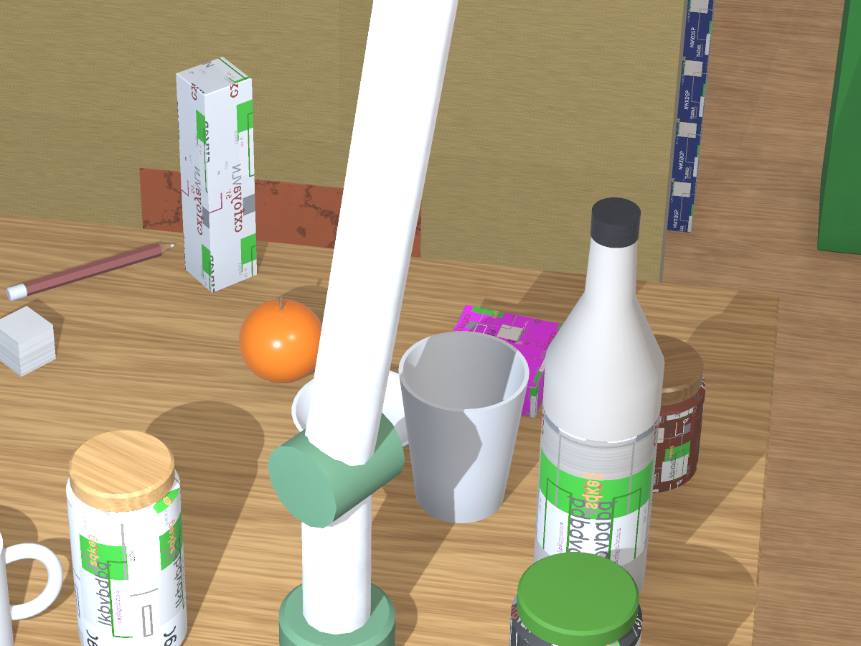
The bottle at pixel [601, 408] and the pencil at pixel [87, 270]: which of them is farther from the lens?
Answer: the pencil
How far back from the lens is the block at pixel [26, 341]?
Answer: approx. 1.90 metres
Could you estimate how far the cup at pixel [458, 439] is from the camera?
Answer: approx. 1.74 metres
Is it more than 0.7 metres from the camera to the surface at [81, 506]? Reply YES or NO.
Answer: YES
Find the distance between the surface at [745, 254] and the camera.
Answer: approx. 3.45 metres
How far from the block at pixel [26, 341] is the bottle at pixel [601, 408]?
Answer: approx. 0.50 metres
